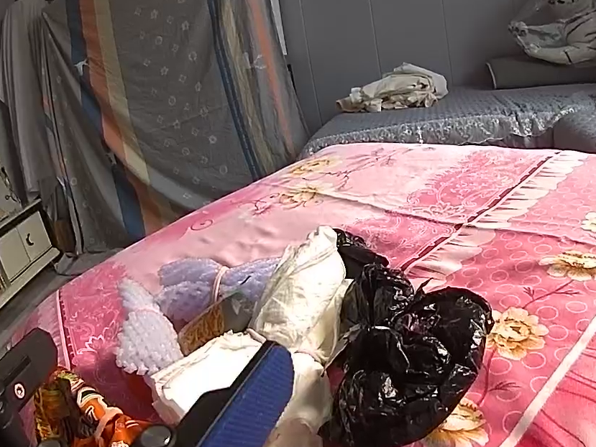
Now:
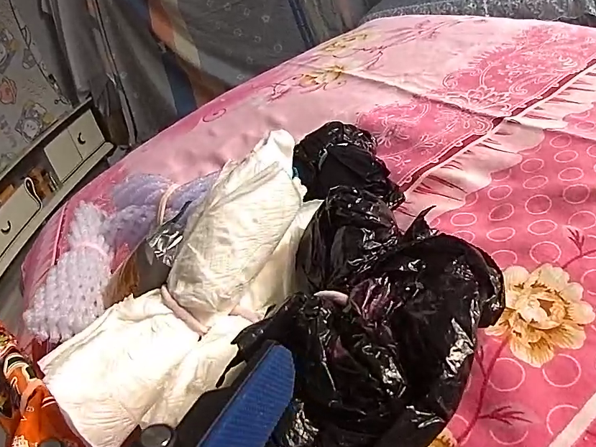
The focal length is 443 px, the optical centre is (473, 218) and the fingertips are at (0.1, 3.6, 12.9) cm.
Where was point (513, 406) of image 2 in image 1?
[508, 380]
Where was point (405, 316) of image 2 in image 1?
[439, 326]
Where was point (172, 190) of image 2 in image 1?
[224, 270]
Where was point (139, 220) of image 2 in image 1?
[193, 293]
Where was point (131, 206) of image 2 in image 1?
[186, 282]
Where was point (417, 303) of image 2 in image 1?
[443, 323]
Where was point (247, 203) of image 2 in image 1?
[314, 271]
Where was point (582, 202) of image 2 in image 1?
[529, 270]
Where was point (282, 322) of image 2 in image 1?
[360, 336]
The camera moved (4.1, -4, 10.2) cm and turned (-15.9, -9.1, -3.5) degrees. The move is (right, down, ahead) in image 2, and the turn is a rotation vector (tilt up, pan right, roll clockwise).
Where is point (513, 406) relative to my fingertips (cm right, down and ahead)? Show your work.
Match in image 1: (508, 380)
Lens distortion: large, but it has little effect on this depth
Without the rotation = (508, 380) rotated by (15.9, 9.1, 3.5) degrees = (570, 256)
Parallax in y = 256 − 406 = -150 px
Pixels from centre = 256 − 218 = 38 px
Depth = (focal length × move down − pixels from centre × move ahead) / parallax = (443 × (-4) − 38 × 10.2) / (-150) = (-1772 − 387.6) / (-150) = -2159.6 / (-150) = 14.4 cm
Right of the camera ≈ 1.4 cm
Down from the camera ≈ 6.6 cm
Offset = (right, down, depth) − fingertips = (1.4, 6.6, 14.4) − (0.1, 3.6, 12.9) = (1.3, 3.0, 1.5) cm
If I closed now, would that point be between the fingertips? no
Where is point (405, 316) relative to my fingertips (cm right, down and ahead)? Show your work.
Match in image 1: (439, 326)
Lens distortion: small
Without the rotation = (439, 326) rotated by (15.9, 9.1, 3.5) degrees = (507, 201)
Parallax in y = 201 − 316 = -115 px
Pixels from centre = 201 − 218 = -17 px
Depth = (focal length × move down − pixels from centre × move ahead) / parallax = (443 × (-4) − (-17) × 10.2) / (-115) = (-1772 − (-173.4)) / (-115) = -1598.6 / (-115) = 13.9 cm
Right of the camera = (x − centre x) × depth / focal length = (405 − 473) × 13.9 / 443 = -2.1 cm
Down from the camera = (y − centre y) × depth / focal length = (316 − 218) × 13.9 / 443 = 3.1 cm
Offset = (right, down, depth) − fingertips = (-2.1, 3.1, 13.9) − (0.1, 3.6, 12.9) = (-2.2, -0.5, 1.0) cm
If I closed now, would that point be between the fingertips? maybe
